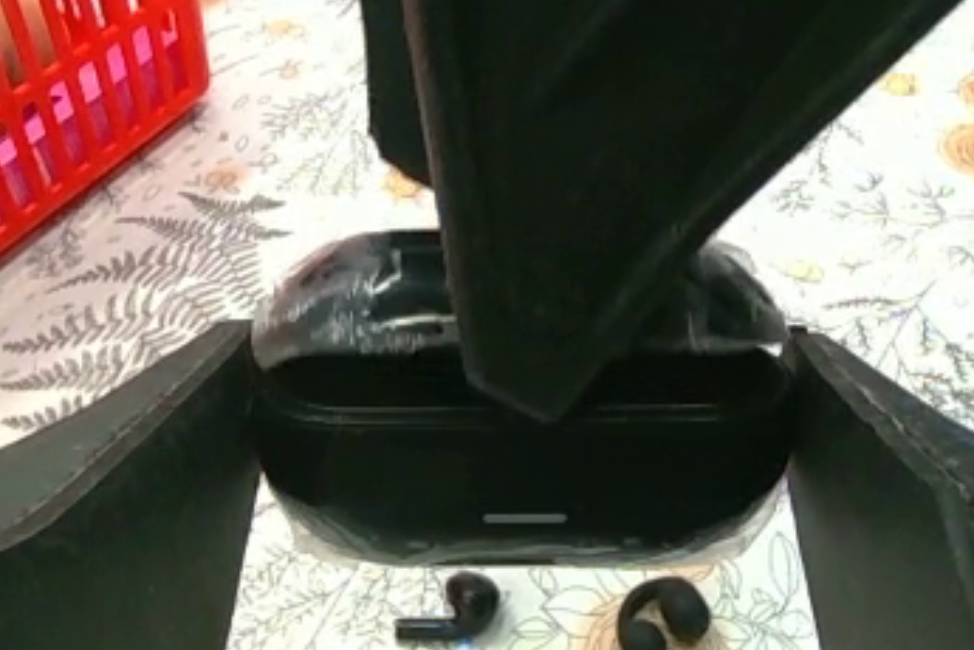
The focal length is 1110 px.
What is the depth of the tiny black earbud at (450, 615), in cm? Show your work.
Real size ≈ 2.7 cm
Opposite edges: (417, 643), (492, 583)
Size in the image = √((492 - 417)² + (643 - 583)²) = 96 px
Distance = focal length × real size / size in the image = 1110 × 2.7 / 96 = 31.2 cm
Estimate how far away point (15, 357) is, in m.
0.408
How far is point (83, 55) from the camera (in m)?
0.434
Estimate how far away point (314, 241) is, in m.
0.443
